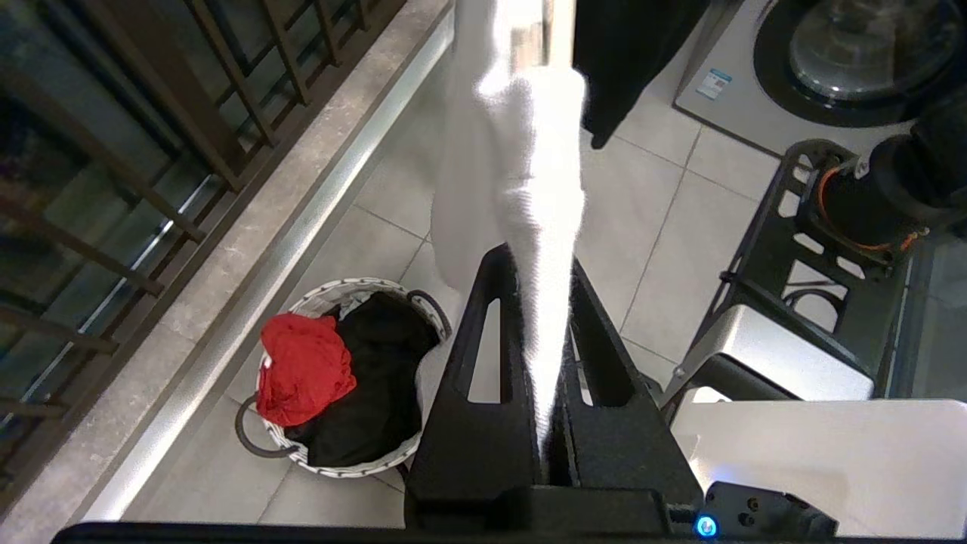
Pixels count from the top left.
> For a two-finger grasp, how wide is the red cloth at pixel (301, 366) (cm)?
17.0 centimetres or so.
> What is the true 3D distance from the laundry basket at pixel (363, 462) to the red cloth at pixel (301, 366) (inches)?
The distance is about 8.3 inches.
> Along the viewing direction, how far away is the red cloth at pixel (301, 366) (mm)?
Maybe 884 millimetres.
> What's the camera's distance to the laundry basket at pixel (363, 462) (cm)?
90.4 centimetres or so.
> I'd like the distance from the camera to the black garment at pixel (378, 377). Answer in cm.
Estimated at 93.7 centimetres.
